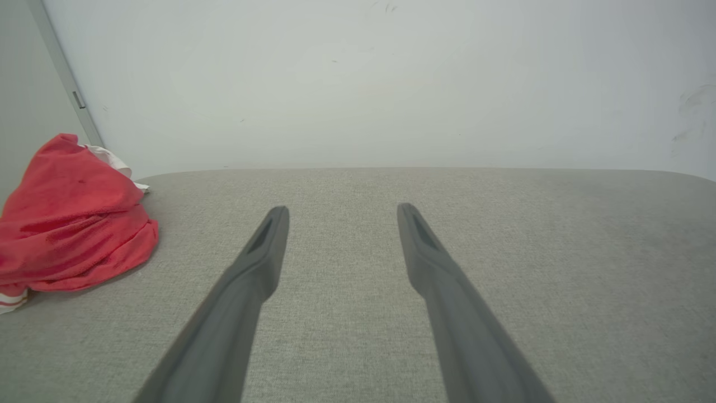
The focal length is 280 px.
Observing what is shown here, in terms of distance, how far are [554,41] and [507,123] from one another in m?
0.18

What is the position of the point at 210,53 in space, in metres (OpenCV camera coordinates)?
(-0.295, -0.285, 0.541)

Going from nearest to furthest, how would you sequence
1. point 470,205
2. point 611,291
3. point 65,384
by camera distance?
1. point 65,384
2. point 611,291
3. point 470,205

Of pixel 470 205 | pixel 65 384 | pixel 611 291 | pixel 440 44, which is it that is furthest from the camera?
pixel 440 44

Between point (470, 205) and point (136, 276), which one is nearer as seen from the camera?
point (136, 276)

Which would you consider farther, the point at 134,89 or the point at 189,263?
the point at 134,89

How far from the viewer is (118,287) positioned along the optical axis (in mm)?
242

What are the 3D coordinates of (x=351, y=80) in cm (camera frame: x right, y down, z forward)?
(-1.0, -23.8, 56.9)

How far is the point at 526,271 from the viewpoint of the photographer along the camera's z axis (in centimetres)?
25.6

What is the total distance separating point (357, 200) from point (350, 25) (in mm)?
369

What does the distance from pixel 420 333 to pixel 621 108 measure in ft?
2.47

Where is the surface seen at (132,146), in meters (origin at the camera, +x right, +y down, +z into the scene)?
(-0.537, -0.113, 0.637)

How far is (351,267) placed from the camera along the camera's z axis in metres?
0.26

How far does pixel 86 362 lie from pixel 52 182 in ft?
0.56

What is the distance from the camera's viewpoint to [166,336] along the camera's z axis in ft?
0.67

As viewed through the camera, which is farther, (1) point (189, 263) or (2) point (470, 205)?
(2) point (470, 205)

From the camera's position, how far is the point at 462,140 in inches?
24.89

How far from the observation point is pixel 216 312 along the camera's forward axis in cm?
6.3

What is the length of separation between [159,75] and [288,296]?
1.936 feet

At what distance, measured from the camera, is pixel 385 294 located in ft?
0.77

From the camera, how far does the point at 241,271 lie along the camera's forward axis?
74 millimetres

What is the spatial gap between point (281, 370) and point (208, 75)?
58.7 centimetres

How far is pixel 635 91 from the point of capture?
58.0 cm
